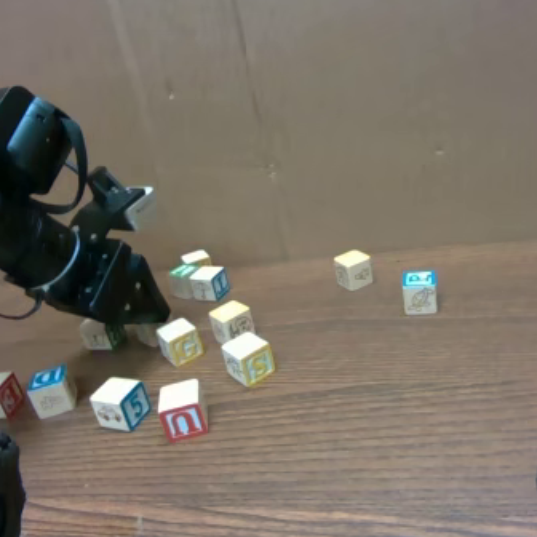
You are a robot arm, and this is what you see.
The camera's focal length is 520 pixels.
> To narrow the gap between the blue-faced cube at [419, 280] and the cream cube at [245, 350] by nudging only the cream cube at [245, 350], which side of the cream cube at [245, 350] do you touch, right or left, in the camera's view?
left
> If the wrist camera were aimed at the cream cube at [245, 350], which way should it pan to aim at the blue-faced cube at [419, 280], right or left?
right
